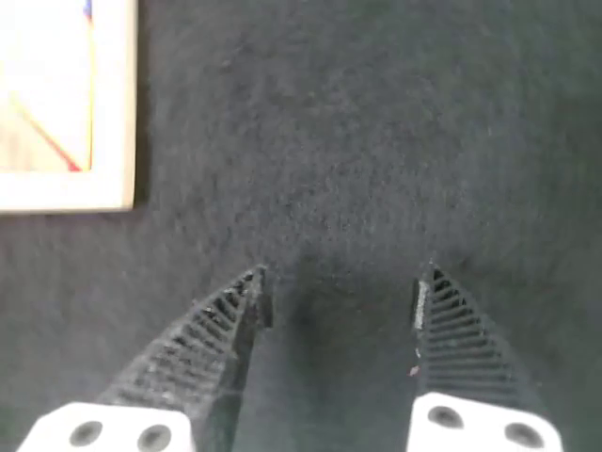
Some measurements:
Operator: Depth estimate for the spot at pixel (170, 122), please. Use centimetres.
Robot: 14.2 centimetres
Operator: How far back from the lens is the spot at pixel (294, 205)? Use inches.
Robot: 5.5 inches
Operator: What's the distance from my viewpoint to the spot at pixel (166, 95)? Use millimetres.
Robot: 142 millimetres
